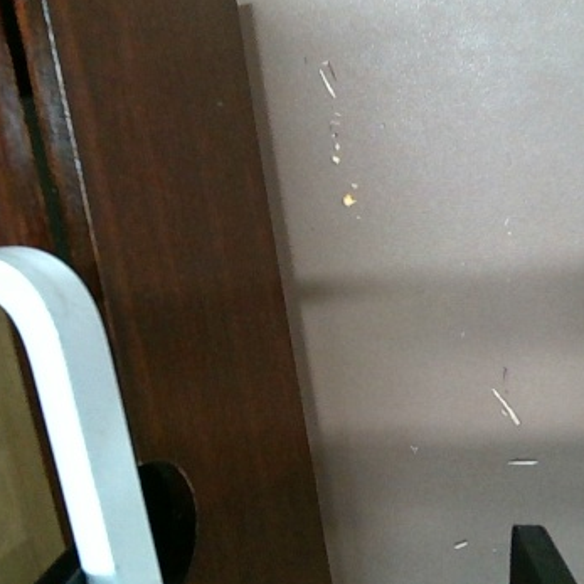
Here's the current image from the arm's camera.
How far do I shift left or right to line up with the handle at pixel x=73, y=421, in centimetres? Left: 3.9 cm.
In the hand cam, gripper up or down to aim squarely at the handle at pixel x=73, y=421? Up.
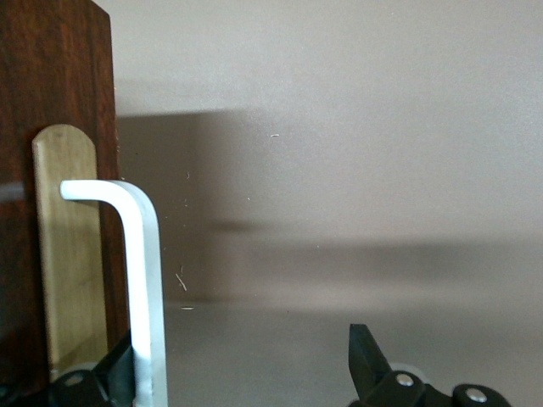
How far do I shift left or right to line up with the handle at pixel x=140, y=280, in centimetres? Left: 3.8 cm.
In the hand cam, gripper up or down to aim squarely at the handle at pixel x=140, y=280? Up.
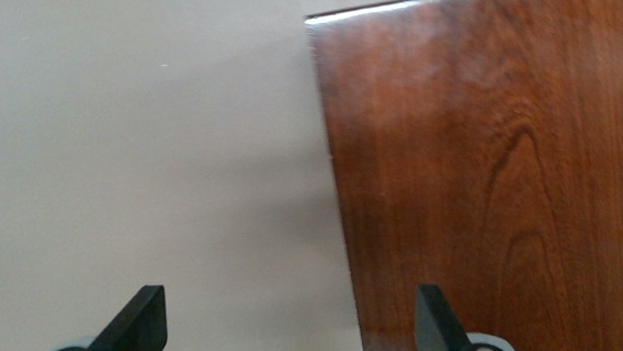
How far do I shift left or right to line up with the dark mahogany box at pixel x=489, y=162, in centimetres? Right: 15.1 cm.
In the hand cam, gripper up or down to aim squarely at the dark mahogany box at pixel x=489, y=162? Up.
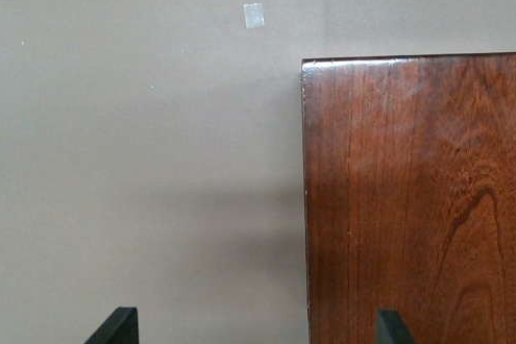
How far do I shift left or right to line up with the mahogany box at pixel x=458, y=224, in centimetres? Right: 16.4 cm.
